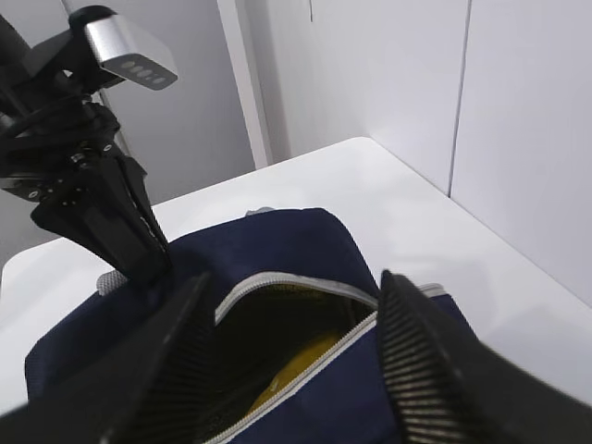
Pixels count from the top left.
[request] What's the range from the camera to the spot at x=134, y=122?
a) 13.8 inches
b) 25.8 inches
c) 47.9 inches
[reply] c
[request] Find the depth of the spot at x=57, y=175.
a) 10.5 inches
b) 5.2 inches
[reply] a
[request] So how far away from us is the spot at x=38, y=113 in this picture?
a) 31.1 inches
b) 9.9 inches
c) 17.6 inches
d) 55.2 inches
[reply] b
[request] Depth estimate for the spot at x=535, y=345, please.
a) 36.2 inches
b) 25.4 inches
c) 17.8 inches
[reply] c
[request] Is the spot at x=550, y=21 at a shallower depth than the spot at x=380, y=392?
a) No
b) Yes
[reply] a
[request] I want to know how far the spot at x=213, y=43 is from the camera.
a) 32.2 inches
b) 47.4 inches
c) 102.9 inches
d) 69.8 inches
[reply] b
